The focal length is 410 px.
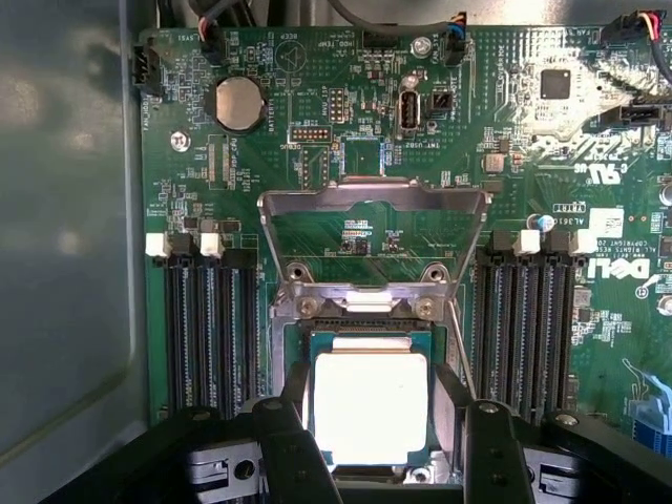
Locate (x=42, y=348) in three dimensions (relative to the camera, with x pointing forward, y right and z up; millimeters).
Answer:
(117, -84, -26)

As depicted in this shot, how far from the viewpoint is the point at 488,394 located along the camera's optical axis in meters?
0.17

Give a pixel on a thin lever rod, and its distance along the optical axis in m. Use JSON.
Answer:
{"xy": [462, 345], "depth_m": 0.154}

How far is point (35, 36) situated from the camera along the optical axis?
0.11 meters

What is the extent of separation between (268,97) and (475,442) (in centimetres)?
13.8

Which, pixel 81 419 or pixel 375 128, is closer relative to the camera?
pixel 81 419

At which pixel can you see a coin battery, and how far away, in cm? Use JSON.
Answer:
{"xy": [237, 102], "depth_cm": 15.7}

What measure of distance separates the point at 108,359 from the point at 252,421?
7.5cm

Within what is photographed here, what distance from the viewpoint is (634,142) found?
157 millimetres

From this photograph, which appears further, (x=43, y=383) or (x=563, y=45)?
(x=563, y=45)

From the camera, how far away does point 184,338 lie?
6.57 inches

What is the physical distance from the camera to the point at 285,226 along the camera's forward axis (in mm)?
165

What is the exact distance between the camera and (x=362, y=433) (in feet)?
0.47

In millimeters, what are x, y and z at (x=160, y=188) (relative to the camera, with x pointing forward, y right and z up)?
(166, -70, 27)

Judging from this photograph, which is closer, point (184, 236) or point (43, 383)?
point (43, 383)

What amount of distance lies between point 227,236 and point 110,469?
0.328 ft

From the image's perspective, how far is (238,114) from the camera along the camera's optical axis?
0.515ft

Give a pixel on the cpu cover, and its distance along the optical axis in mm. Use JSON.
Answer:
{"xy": [368, 191], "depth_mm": 103}

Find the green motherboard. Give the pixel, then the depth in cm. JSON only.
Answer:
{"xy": [504, 138], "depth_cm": 15.9}

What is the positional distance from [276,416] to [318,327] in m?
0.06

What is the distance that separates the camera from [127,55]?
155 millimetres
